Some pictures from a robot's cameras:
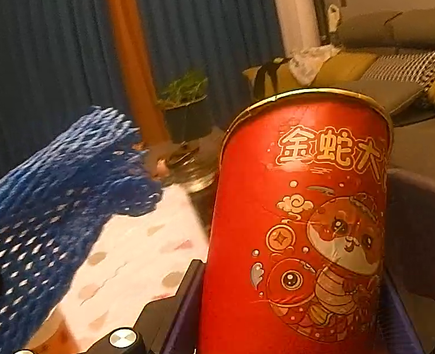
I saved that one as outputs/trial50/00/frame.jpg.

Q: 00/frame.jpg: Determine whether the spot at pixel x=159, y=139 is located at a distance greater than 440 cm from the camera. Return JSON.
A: {"value": false}
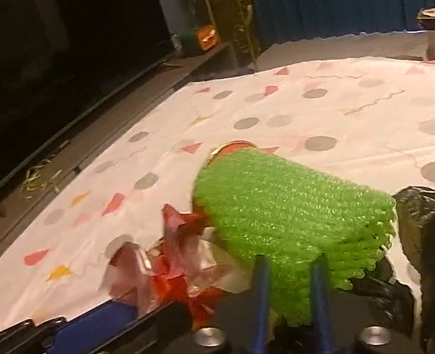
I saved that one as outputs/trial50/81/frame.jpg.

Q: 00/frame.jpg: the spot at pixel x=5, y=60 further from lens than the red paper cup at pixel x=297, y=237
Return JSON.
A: {"value": true}
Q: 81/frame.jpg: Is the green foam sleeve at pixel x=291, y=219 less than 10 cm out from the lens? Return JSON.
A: {"value": false}
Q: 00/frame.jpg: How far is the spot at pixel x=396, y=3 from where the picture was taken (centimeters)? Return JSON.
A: {"value_cm": 218}
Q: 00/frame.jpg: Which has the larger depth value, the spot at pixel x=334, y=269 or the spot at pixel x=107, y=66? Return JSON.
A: {"value": "spot at pixel x=107, y=66"}
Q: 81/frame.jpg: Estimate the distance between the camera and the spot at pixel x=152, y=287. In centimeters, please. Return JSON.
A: {"value_cm": 15}
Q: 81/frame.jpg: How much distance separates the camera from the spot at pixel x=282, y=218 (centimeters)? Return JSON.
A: {"value_cm": 14}
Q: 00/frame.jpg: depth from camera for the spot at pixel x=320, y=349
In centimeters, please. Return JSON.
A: {"value_cm": 8}
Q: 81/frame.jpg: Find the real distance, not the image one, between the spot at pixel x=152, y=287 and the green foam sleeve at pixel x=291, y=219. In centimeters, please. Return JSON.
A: {"value_cm": 7}
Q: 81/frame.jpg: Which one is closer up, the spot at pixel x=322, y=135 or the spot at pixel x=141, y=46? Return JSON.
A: {"value": "spot at pixel x=322, y=135"}
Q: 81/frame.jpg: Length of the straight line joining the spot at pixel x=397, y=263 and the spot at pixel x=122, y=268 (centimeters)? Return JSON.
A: {"value_cm": 16}
